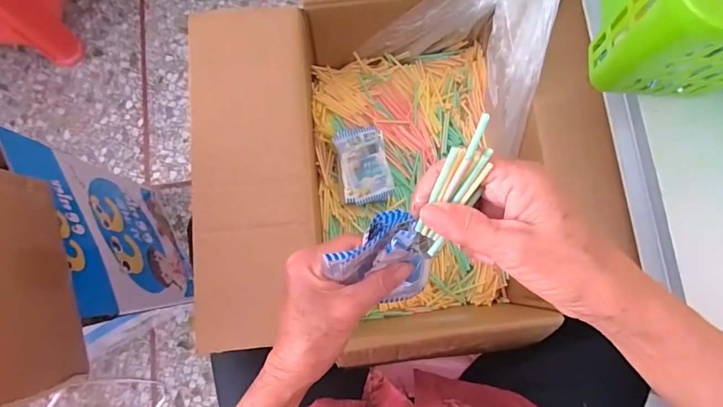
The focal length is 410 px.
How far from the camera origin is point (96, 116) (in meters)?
1.089

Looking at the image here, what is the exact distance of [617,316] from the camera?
21.4cm

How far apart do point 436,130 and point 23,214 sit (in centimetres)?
54.0

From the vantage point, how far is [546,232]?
0.714 ft

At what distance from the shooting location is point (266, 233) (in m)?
0.446

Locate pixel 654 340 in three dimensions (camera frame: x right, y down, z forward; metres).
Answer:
(0.153, 0.072, 0.216)

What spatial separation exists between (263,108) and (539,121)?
31.1 cm

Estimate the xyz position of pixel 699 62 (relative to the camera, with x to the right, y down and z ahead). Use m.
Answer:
(0.258, -0.108, 0.316)

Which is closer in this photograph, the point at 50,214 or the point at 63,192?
the point at 50,214

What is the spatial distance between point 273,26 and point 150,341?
33.66 inches

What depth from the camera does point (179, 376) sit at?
98.3cm

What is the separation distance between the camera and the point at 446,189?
0.244 metres

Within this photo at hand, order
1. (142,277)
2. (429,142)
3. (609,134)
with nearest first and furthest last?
1. (609,134)
2. (429,142)
3. (142,277)

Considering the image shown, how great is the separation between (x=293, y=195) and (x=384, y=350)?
0.625ft

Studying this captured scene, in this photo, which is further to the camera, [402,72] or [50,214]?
[402,72]

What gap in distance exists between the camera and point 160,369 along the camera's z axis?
986 mm

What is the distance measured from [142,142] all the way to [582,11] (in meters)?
1.026

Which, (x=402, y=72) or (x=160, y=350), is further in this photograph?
(x=160, y=350)

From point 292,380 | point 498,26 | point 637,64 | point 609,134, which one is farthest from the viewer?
point 498,26

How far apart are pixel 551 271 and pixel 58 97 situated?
4.267ft

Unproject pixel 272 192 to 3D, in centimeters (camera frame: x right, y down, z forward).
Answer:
(-9.6, -1.2, 44.7)

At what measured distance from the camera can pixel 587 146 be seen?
0.447 m

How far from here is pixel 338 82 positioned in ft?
2.051
